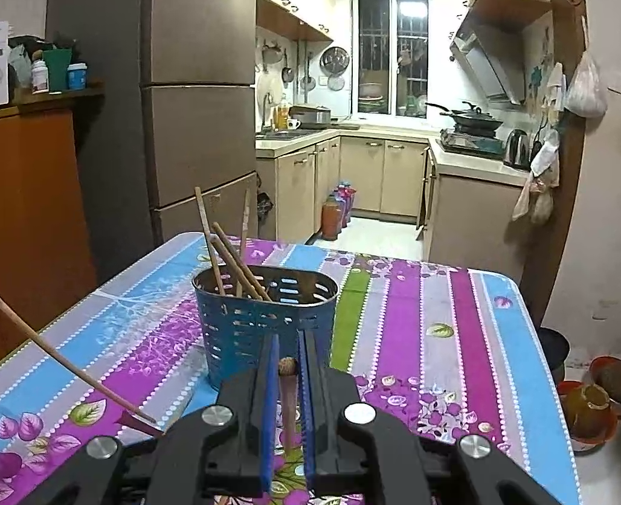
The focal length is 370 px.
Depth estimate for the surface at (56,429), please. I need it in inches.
Around 12.7 in.
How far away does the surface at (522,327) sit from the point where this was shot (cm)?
Close to 54.6 cm.
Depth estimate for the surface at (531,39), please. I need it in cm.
159.2 cm, roughly.
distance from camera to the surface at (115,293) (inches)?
24.2 in.
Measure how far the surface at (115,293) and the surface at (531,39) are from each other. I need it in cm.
Just about 231.8 cm.
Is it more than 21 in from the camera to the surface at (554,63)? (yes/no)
yes
